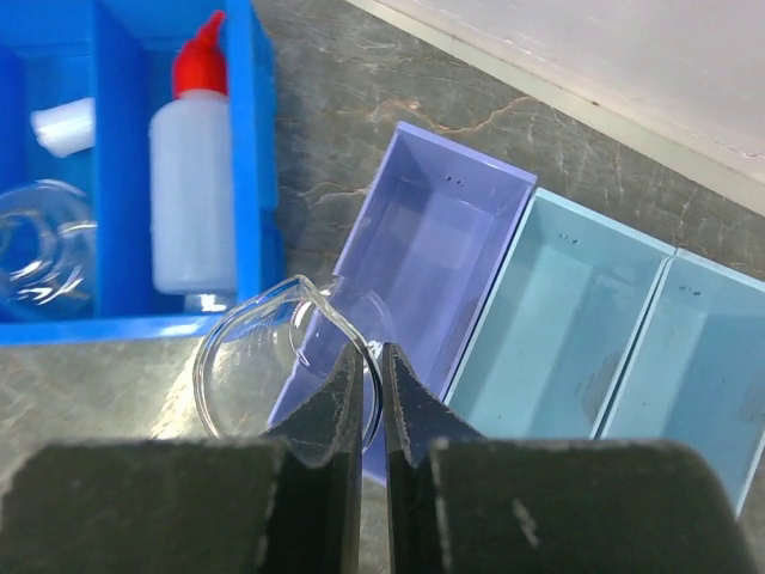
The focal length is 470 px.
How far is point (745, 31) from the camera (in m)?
0.224
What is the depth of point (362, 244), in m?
0.266
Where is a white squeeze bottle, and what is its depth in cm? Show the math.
Location: (189, 132)
Endpoints: (186, 43), (195, 292)
Span in the image = sqrt((195 - 186)**2 + (292 - 43)**2) = 249 px
Real span ~ 14.3 cm
Depth = focal length * real span / span in the image = 470 * 14.3 / 249 = 27.0 cm
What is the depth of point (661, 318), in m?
0.295
